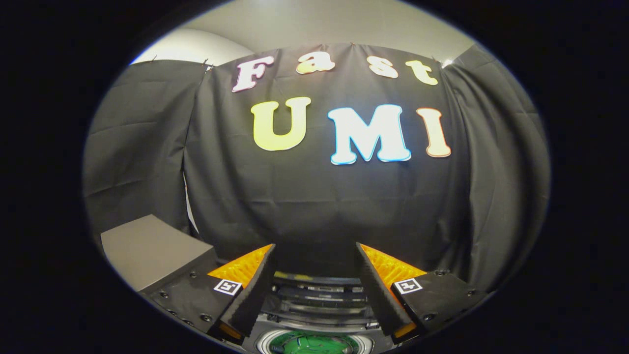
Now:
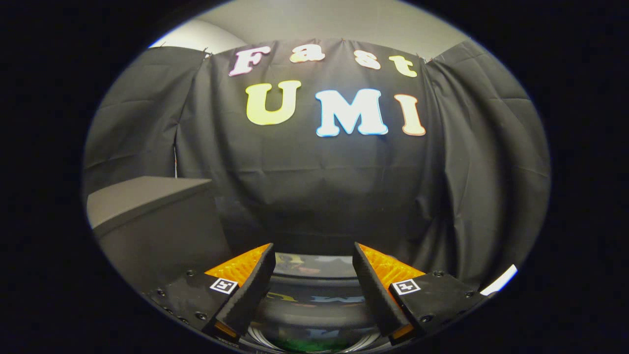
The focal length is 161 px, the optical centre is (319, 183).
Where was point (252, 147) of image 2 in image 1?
[262, 175]
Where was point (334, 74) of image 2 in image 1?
[347, 87]
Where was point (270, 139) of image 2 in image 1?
[281, 167]
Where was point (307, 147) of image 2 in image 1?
[320, 176]
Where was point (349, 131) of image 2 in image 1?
[367, 157]
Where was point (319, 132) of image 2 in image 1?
[334, 160]
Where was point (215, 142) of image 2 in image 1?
[224, 168]
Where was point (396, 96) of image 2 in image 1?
[418, 111]
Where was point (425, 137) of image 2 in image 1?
[450, 158]
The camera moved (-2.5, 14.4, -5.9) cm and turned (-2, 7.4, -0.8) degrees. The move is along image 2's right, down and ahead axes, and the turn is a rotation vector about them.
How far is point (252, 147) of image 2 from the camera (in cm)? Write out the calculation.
Match in image 1: (262, 175)
Lens distortion: too large to triangulate
Estimated depth ≈ 77.6 cm
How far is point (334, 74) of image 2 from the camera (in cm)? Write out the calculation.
Match in image 1: (347, 87)
Lens distortion: too large to triangulate
Estimated depth ≈ 71.8 cm
